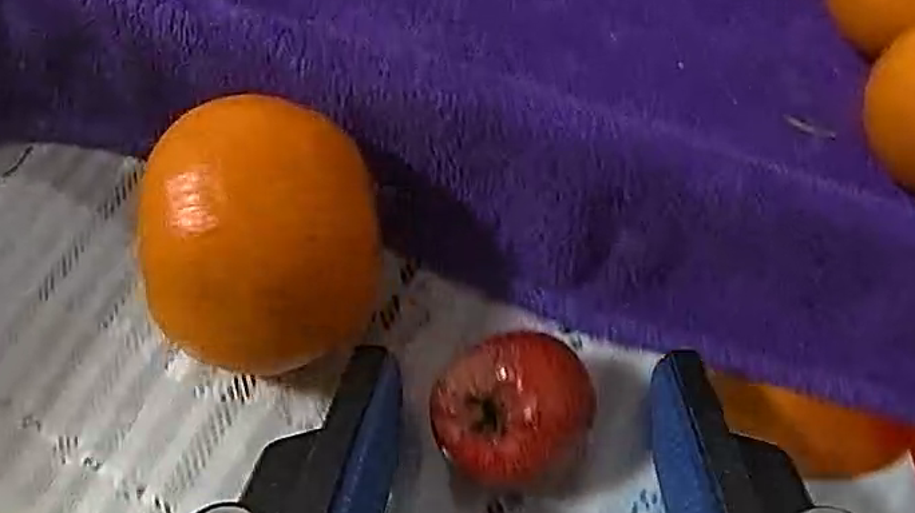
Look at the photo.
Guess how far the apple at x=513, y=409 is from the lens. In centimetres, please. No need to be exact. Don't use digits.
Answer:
eleven centimetres
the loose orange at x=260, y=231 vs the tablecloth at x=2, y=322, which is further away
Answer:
the tablecloth
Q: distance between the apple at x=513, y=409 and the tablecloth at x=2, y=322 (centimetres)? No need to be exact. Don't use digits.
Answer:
ten centimetres
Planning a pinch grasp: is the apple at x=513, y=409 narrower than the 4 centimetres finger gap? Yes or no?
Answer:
yes
